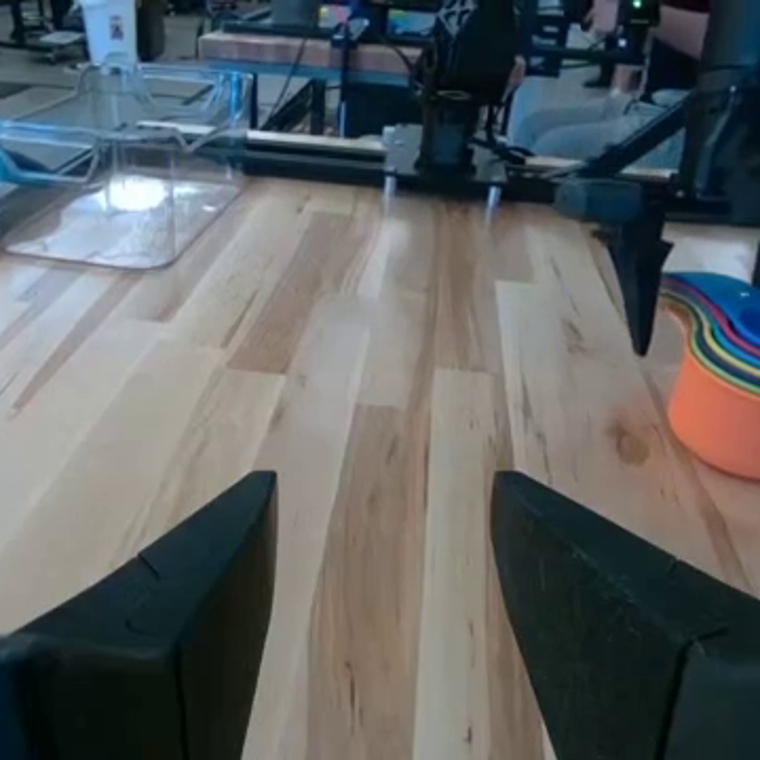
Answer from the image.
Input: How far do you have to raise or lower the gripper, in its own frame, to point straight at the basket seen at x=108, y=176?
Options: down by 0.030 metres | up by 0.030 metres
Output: up by 0.030 metres
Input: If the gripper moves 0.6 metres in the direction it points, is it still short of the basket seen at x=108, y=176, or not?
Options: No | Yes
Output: No
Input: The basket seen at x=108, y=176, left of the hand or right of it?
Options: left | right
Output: left
